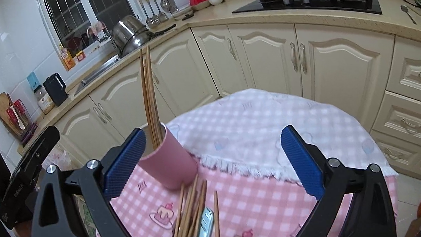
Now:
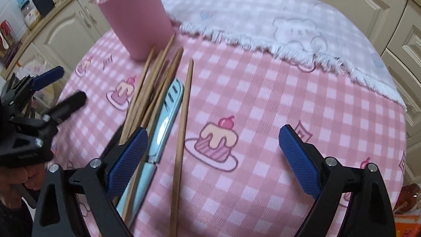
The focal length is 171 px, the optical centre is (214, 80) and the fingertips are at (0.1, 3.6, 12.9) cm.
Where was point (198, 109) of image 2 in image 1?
[226, 228]
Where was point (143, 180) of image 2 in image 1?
out of view
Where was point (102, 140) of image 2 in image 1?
out of view
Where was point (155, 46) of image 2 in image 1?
[184, 182]
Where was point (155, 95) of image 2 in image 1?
[193, 220]
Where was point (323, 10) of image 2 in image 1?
[318, 111]
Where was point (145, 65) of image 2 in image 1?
[180, 196]
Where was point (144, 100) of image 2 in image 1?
[186, 225]
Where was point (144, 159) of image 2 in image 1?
out of view
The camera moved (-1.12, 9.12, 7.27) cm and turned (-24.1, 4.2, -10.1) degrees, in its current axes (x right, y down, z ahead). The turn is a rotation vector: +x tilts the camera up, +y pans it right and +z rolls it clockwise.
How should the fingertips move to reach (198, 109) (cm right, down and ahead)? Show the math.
Same point in image 1: (226, 228)
Lens distortion: too large to triangulate
Depth ≈ 17.2 cm
Right of the camera = (x - centre x) × depth / focal length = (198 - 214) × 17.2 / 171 = -1.6 cm
Down from the camera = (y - centre y) × depth / focal length = (109 - 80) × 17.2 / 171 = 2.9 cm
Offset = (right, down, depth) - fingertips = (-1.6, 2.9, 17.2) - (0.1, 3.6, 12.9) = (-1.7, -0.7, 4.3) cm
Would closing now pinch that exact spot? no
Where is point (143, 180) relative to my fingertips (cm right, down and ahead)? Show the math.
Same point in image 1: out of view, so can't triangulate
Depth ≈ 13.0 cm
Right of the camera ≈ -6.7 cm
Down from the camera ≈ 9.5 cm
Offset = (right, down, depth) - fingertips = (-6.7, 9.5, 13.0) - (0.1, 3.6, 12.9) = (-6.8, 5.9, 0.1) cm
Would closing now pinch that exact spot? no
